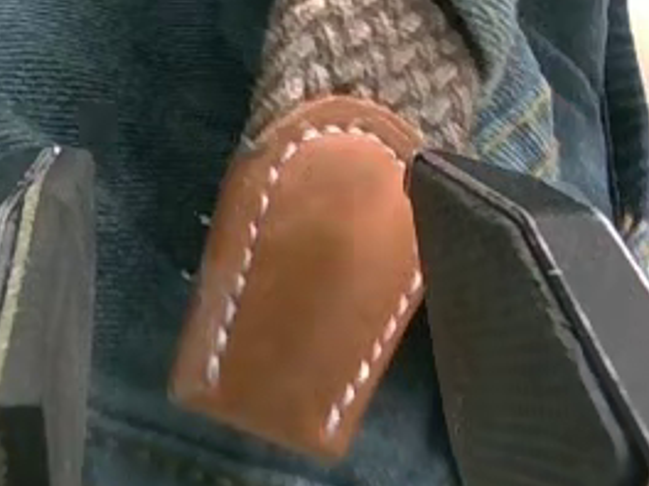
The picture puts pixel (74, 425) at a depth of 7.2 cm.
In this image, the depth of pixel (330, 256) is roughly 11.1 cm.
Between pixel (379, 33) and pixel (517, 204), the distance is 4.3 cm.
In terms of distance to the camera, between pixel (379, 33) and pixel (431, 268) the larger belongs to pixel (379, 33).
From the viewpoint, pixel (397, 293) is farther than pixel (438, 268) by approximately 2.1 cm.
The distance separating pixel (74, 425) and pixel (330, 256) is roughly 4.5 cm.
In this image, the depth of pixel (517, 204) is roughly 8.0 cm.
The estimated distance from pixel (438, 268) to pixel (397, 293) is 2.1 cm.
